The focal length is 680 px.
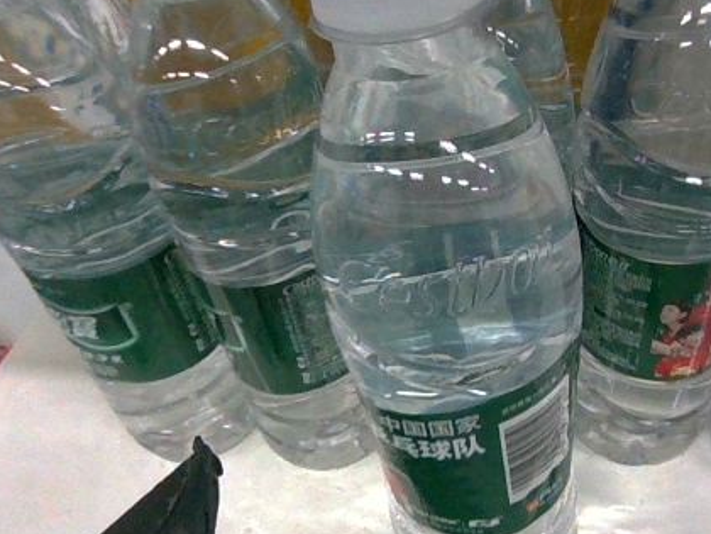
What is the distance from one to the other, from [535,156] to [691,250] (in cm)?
9.4

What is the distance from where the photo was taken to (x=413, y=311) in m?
0.138

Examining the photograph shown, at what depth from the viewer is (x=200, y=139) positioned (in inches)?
8.17

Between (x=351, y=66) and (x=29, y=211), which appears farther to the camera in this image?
(x=29, y=211)

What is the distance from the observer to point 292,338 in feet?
0.776

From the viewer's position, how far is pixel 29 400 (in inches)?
14.89

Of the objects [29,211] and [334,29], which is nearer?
[334,29]

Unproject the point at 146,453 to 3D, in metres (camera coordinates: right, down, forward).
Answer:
(-0.100, 0.091, 0.335)

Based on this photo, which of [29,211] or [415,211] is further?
[29,211]

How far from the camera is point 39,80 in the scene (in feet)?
0.724

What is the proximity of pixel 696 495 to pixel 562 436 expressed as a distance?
0.140 metres

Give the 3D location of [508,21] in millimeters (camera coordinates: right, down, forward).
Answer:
(41, -65, 181)

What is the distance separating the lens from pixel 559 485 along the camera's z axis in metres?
0.177

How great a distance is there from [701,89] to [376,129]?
10.3 cm

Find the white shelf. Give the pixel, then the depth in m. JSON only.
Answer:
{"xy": [31, 521], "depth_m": 0.317}

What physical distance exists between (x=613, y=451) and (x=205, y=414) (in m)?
0.174

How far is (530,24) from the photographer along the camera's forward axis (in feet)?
0.603

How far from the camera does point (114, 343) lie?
0.260 m
